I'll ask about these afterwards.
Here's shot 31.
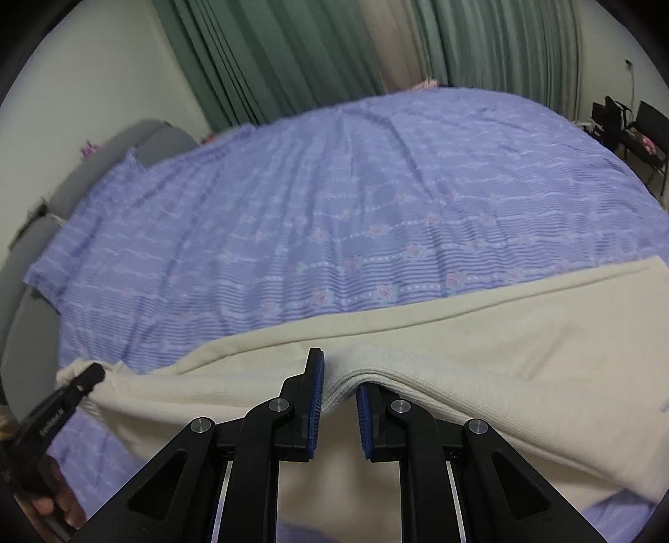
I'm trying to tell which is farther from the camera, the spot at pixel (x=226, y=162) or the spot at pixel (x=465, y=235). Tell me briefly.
That would be the spot at pixel (x=226, y=162).
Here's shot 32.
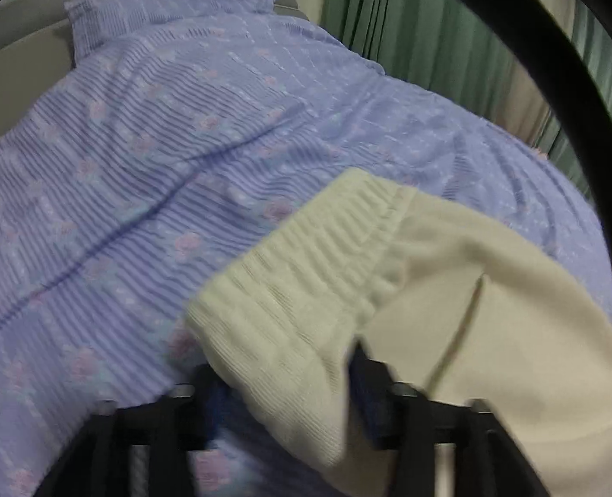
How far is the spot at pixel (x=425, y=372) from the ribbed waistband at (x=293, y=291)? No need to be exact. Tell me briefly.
Roughly 6 cm in a straight line.
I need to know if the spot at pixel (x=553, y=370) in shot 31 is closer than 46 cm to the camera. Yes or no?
yes
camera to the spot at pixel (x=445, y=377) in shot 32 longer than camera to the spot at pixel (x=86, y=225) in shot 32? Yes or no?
no
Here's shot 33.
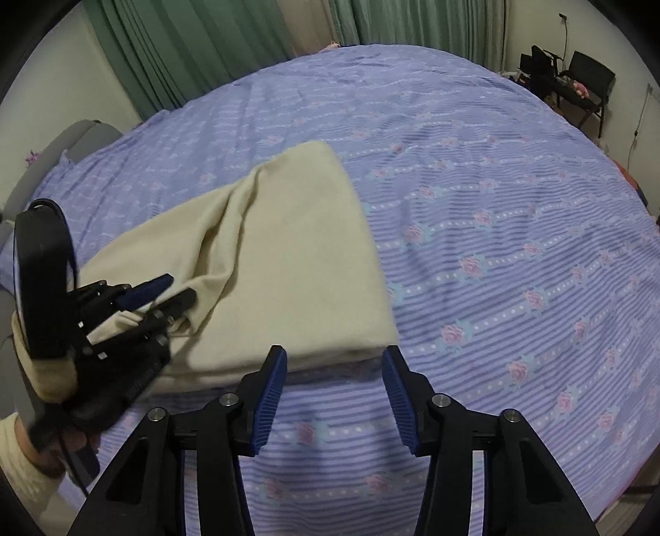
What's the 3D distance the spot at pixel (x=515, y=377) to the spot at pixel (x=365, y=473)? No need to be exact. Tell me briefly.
Roughly 14 cm in a straight line.
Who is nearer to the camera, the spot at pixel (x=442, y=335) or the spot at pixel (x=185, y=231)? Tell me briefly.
It looks like the spot at pixel (x=442, y=335) is nearer.
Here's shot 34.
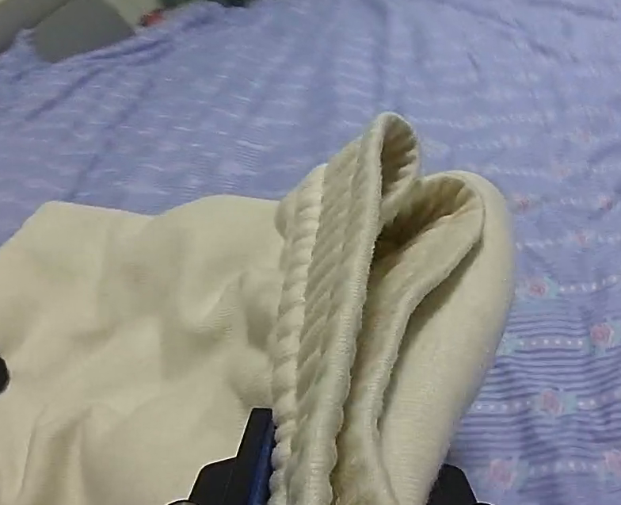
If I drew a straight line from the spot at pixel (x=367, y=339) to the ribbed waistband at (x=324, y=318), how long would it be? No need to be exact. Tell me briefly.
1 cm or so.
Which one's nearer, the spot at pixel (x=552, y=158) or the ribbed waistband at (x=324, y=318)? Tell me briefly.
The ribbed waistband at (x=324, y=318), I think.
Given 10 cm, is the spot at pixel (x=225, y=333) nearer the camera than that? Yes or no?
no
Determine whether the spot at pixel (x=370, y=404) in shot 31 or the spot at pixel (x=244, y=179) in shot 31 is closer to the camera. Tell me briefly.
The spot at pixel (x=370, y=404) in shot 31 is closer to the camera.
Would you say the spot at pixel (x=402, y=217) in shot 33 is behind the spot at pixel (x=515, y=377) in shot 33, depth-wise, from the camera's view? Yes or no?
yes
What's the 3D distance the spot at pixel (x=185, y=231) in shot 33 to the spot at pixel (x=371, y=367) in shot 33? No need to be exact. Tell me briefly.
It's about 28 cm.
